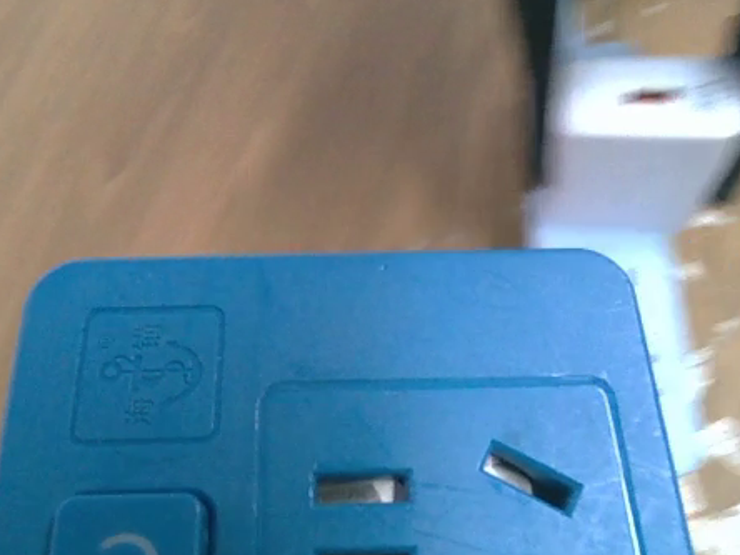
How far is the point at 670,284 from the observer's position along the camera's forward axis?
0.223 metres

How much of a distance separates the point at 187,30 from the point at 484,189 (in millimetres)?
192

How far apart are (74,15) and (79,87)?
0.201 feet

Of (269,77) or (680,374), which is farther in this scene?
(269,77)

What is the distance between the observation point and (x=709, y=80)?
18.9cm

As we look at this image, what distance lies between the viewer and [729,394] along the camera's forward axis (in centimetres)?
22.3

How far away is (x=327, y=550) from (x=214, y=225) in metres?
0.253

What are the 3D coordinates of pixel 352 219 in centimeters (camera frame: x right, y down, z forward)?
(-0.8, -2.4, 28.1)

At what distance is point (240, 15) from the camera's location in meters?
0.357

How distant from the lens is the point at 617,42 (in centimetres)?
30.7

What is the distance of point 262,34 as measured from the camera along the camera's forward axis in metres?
0.347

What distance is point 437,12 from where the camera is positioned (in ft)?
1.098

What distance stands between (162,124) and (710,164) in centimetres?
24.5

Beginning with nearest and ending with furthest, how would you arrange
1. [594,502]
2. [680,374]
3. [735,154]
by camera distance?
1. [594,502]
2. [735,154]
3. [680,374]

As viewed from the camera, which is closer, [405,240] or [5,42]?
[405,240]

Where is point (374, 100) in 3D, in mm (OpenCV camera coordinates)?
(1, -82, 312)

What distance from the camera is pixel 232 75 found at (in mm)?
335

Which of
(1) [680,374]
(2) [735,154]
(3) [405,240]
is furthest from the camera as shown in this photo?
(3) [405,240]

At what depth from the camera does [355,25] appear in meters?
0.339

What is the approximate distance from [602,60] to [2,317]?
259 mm

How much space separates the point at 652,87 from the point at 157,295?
0.567 feet

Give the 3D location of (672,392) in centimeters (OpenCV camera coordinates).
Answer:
(10.3, 3.9, 22.4)

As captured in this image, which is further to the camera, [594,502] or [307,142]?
[307,142]
